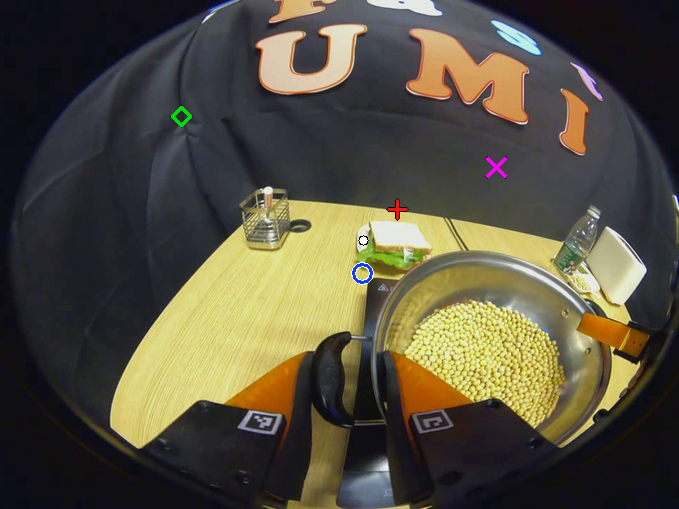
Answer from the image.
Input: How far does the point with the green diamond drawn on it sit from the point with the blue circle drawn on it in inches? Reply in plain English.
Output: I'd say 29.1 inches.
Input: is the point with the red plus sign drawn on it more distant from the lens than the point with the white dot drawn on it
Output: Yes.
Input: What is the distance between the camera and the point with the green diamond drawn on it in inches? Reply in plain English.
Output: The depth is 16.9 inches.
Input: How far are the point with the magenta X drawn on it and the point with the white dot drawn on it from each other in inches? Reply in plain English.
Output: They're about 17.6 inches apart.
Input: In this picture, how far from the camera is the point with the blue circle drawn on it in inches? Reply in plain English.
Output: Depth: 15.5 inches.
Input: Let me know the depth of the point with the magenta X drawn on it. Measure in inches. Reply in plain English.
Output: That's 18.1 inches.
